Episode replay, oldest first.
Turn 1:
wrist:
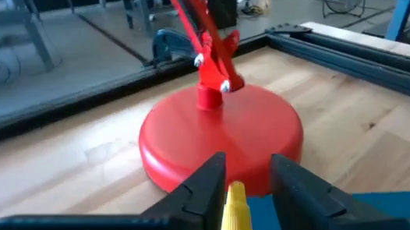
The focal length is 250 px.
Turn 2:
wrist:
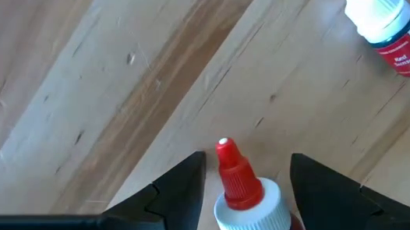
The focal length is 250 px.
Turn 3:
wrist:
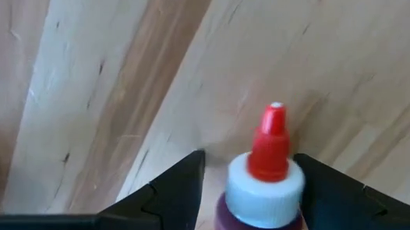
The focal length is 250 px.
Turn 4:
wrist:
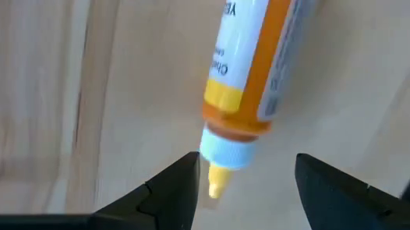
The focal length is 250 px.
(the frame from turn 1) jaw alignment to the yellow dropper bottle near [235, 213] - 0.8 cm left; 1.0 cm down
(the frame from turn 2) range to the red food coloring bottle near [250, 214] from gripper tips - 2.2 cm
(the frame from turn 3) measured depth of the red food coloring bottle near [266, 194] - 8.2 cm
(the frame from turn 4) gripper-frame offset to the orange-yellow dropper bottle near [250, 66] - 0.2 cm left; 4.2 cm up; 0.7 cm forward
